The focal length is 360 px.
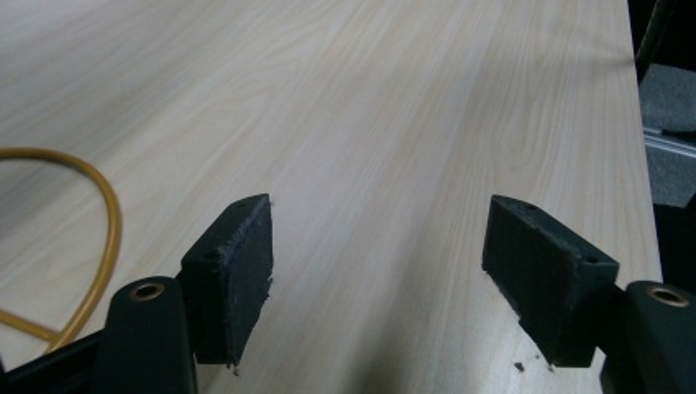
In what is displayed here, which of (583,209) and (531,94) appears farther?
(531,94)

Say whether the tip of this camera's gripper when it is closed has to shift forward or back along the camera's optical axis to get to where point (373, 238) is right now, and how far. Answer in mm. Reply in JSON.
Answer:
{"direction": "forward", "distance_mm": 57}

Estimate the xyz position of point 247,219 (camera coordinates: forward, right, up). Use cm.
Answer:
(8.5, -2.4, -0.5)

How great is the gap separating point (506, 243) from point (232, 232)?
6.8 centimetres

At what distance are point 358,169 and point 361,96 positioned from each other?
67 mm

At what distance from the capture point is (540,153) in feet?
0.681

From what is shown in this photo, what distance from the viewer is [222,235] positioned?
0.255ft

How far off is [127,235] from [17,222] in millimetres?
58

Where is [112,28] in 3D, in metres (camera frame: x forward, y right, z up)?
(0.296, -0.198, 0.141)

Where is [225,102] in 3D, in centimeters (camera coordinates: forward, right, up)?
(23.5, -8.1, 6.3)

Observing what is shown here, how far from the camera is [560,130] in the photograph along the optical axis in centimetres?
22.0

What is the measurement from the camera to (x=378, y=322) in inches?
5.76

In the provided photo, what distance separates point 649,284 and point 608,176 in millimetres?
160

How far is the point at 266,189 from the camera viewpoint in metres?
0.189

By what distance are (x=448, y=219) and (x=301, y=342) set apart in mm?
91

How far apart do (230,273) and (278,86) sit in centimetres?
20.0

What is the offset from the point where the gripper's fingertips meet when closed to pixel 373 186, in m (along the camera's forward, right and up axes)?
(0.077, 0.004, 0.013)

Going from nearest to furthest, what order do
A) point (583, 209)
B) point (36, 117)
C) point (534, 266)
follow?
point (534, 266)
point (583, 209)
point (36, 117)

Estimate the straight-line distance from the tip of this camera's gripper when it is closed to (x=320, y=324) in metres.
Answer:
0.059

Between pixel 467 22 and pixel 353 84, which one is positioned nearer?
pixel 353 84

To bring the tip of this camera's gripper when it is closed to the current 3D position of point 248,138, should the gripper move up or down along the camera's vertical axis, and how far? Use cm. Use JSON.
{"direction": "up", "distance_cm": 4.2}

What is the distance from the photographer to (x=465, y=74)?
25.6 centimetres

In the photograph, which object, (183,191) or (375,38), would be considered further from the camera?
(375,38)

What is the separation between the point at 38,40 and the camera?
11.15 inches

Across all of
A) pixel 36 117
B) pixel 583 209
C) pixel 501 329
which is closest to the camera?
pixel 501 329

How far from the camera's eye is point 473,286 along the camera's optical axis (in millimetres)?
156

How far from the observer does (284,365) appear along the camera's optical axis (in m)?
0.136
